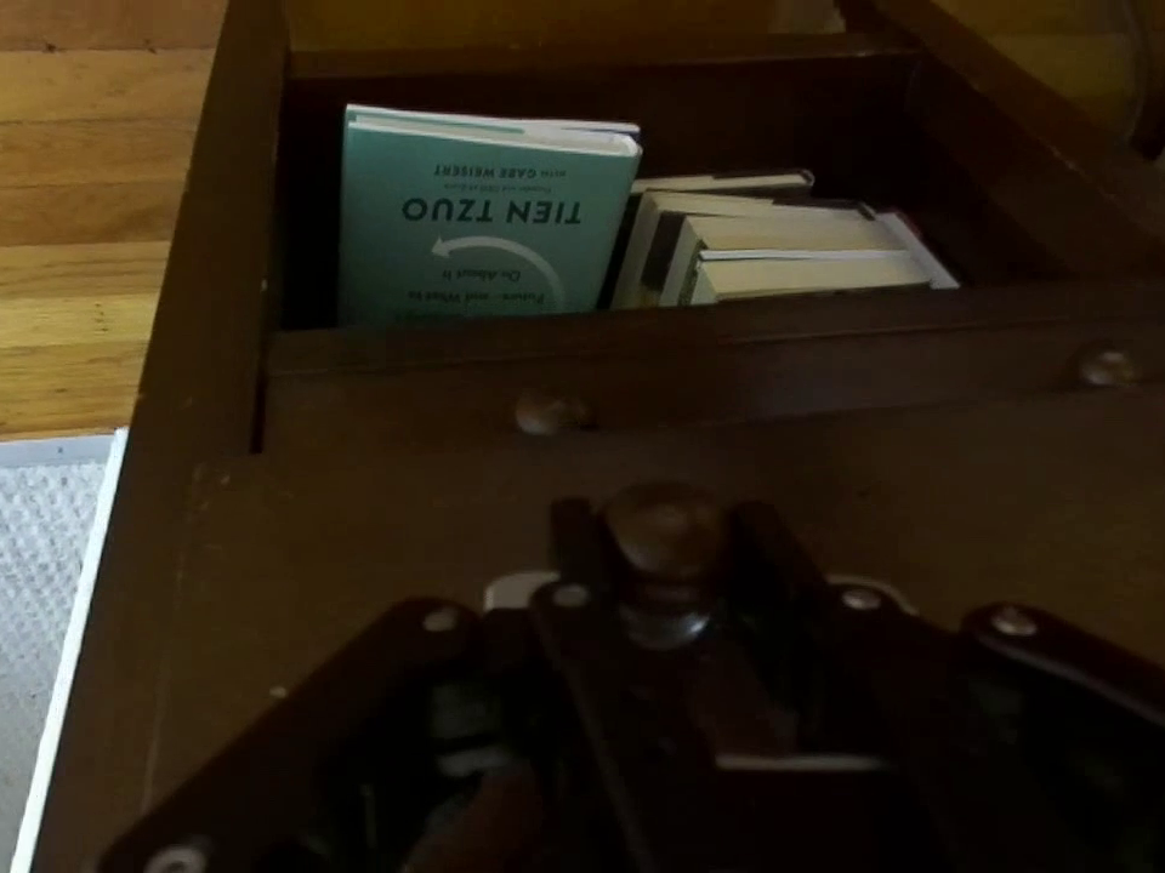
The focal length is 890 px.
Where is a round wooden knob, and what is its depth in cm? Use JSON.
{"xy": [550, 414], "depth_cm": 27.4}
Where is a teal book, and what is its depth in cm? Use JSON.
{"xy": [486, 198], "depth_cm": 49.5}
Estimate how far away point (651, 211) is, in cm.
54.2
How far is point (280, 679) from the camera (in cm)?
16.8
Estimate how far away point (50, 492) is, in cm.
91.8
